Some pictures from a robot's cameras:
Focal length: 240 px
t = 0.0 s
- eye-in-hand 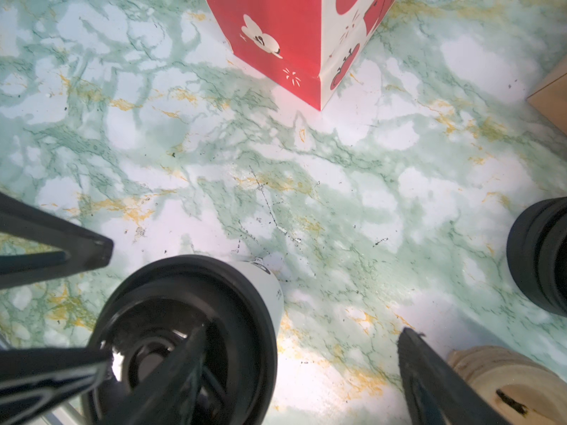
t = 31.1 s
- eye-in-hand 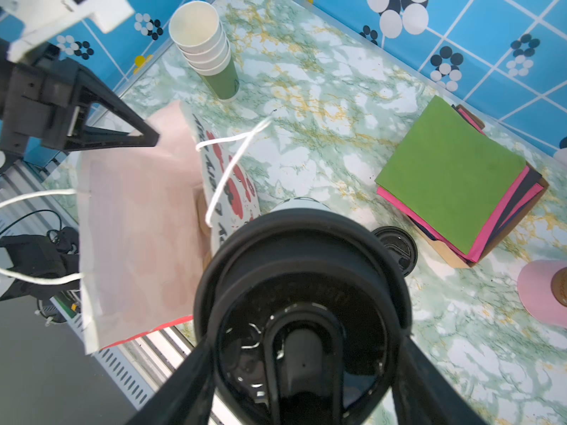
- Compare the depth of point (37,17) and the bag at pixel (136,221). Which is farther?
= bag at pixel (136,221)
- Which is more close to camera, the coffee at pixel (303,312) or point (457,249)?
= coffee at pixel (303,312)
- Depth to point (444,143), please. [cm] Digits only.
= 40.8
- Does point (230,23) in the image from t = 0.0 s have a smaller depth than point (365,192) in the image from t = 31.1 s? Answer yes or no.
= yes
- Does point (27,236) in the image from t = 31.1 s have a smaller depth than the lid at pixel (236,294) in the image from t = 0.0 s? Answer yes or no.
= no
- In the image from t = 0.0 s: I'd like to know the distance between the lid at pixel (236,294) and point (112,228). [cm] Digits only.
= 20.5
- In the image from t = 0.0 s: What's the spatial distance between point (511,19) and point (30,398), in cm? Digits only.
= 37.9
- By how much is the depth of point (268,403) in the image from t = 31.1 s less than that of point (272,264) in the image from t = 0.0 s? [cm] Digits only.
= 13.1
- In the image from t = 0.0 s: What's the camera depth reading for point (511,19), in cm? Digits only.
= 20.0
